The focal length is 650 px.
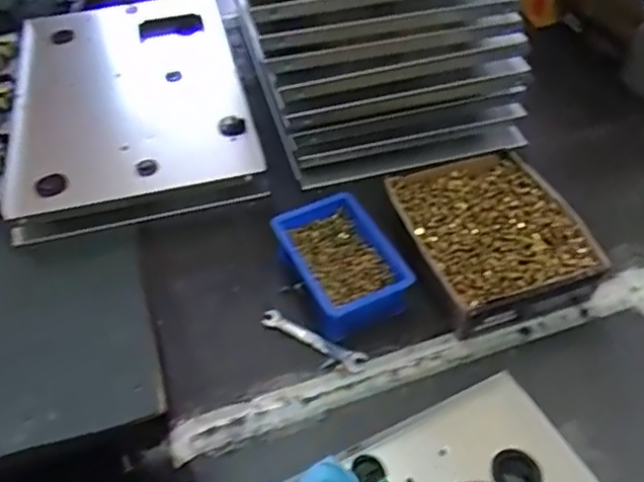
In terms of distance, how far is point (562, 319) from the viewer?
692 millimetres

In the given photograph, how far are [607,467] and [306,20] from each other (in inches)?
21.35

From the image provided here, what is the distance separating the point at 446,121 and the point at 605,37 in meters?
0.387

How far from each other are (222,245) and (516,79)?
425mm

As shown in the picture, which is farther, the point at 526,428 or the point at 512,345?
the point at 512,345

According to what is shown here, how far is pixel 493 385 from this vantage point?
23.55 inches

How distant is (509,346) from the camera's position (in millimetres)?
664

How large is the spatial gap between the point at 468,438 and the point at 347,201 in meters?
0.289

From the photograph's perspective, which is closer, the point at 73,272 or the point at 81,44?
the point at 73,272

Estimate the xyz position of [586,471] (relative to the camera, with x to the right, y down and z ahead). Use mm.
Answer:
(232, 202, 568)

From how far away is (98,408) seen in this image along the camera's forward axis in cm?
62.6

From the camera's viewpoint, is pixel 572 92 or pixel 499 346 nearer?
pixel 499 346

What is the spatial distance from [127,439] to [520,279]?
16.80 inches

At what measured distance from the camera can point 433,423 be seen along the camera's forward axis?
0.581m

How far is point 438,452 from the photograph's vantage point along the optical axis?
56.6 cm

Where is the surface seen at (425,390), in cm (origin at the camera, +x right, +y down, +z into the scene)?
(10.0, 14.4, 62.3)

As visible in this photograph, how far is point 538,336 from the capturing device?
677mm

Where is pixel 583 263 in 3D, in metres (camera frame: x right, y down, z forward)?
(0.277, 0.024, 0.686)

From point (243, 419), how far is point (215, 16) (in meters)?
0.717

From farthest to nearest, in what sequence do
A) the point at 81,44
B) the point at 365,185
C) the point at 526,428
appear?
1. the point at 81,44
2. the point at 365,185
3. the point at 526,428

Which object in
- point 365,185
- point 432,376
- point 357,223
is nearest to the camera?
point 432,376

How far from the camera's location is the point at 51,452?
599 mm

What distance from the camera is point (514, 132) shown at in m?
0.868
